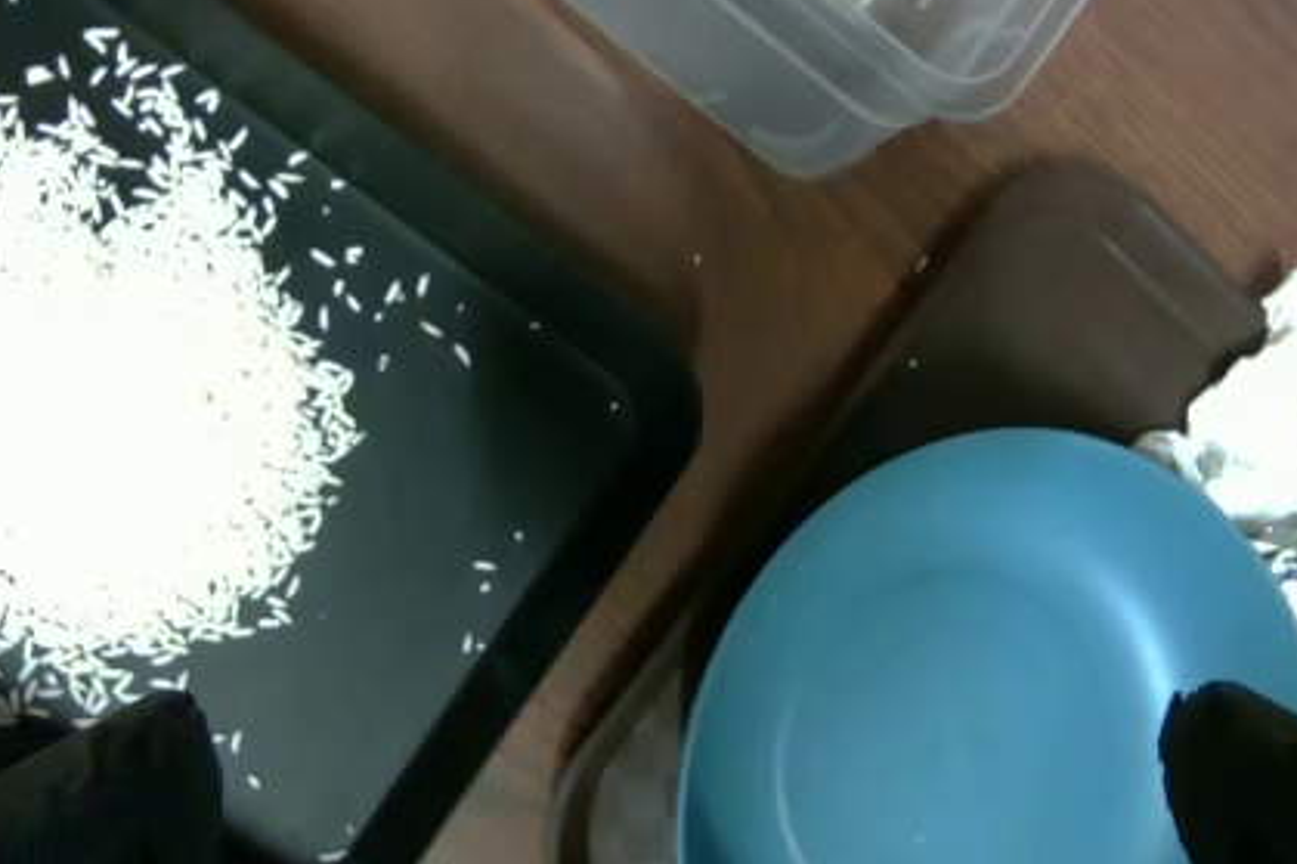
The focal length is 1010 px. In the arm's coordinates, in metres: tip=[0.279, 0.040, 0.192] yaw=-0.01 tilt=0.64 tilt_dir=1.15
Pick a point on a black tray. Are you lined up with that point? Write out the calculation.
Black tray: pixel (537, 444)
Where the gripper would land if lowered straight down: (481, 590)
Gap right in the picture ≈ 0.015 m
Gap up in the picture ≈ 0.041 m
Picture right, in the arm's axes = (cos(yaw), sin(yaw)) = (cos(-0.01), sin(-0.01)) = (1.000, -0.010)
Picture up, in the arm's axes = (-sin(yaw), cos(yaw)) = (0.010, 1.000)
Move = gap right × picture right + gap up × picture up = 0.015 × (1.000, -0.010) + 0.041 × (0.010, 1.000) = (0.015, 0.041) m
New position = tip + move = (0.279, 0.040) + (0.015, 0.041) = (0.294, 0.081) m
Distance to move = √(0.015² + 0.041²) = 0.044 m
Lined up (within 0.02 m)? 0.044 ≥ 0.02, so no
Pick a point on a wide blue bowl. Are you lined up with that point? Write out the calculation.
Wide blue bowl: pixel (982, 617)
Where the gripper would land if lowered straight down: (481, 590)
Gap right in the picture ≈ 0.156 m
Gap up in the picture ≈ -0.009 m
Picture right, in the arm's axes = (cos(yaw), sin(yaw)) = (cos(-0.01), sin(-0.01)) = (1.000, -0.010)
Picture up, in the arm's axes = (-sin(yaw), cos(yaw)) = (0.010, 1.000)
Move = gap right × picture right + gap up × picture up = 0.156 × (1.000, -0.010) + (-0.009) × (0.010, 1.000) = (0.156, -0.011) m
New position = tip + move = (0.279, 0.040) + (0.156, -0.011) = (0.435, 0.029) m
Distance to move = √(0.156² + (-0.011)²) = 0.156 m
Lined up (within 0.02 m)? 0.156 ≥ 0.02, so no
